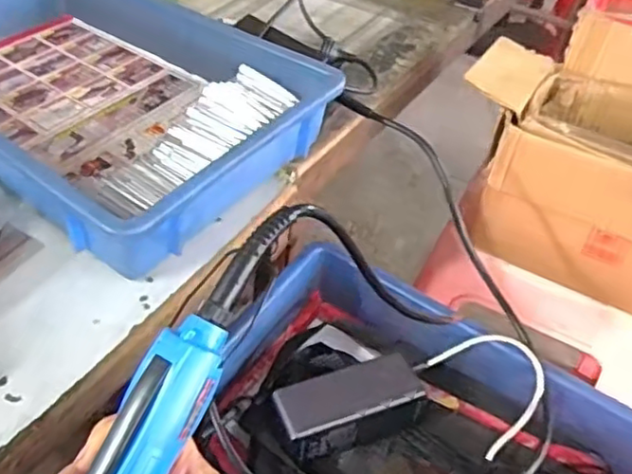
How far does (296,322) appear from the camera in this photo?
26.99 inches

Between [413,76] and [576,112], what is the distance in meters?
0.190

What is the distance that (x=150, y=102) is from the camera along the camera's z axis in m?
0.665

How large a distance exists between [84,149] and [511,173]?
1.458 feet

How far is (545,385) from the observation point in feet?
1.925

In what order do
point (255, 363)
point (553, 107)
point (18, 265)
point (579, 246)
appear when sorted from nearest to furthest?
point (18, 265) < point (255, 363) < point (579, 246) < point (553, 107)

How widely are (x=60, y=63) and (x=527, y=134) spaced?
0.516 meters

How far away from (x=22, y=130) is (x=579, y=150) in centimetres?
55.3

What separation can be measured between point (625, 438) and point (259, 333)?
0.325 m

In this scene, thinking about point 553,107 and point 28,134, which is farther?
point 553,107

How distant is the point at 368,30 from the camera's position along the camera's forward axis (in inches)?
33.46

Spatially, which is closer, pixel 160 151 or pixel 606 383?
pixel 160 151

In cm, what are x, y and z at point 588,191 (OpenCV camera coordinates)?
(26.8, -4.9, 68.2)

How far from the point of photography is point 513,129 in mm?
693

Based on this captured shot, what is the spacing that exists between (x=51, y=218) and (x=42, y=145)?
4.85 inches

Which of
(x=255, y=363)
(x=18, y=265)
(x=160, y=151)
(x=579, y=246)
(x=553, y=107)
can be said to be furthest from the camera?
(x=553, y=107)

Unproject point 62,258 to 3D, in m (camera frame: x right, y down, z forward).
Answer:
(-0.209, 0.018, 0.508)

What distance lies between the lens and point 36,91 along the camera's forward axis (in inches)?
25.63

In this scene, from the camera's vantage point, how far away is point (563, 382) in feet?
2.009

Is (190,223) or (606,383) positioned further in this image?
(606,383)

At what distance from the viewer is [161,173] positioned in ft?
1.866

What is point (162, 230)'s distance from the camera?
470mm

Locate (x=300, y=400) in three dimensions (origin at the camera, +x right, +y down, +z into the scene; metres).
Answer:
(-0.016, 0.139, 0.571)
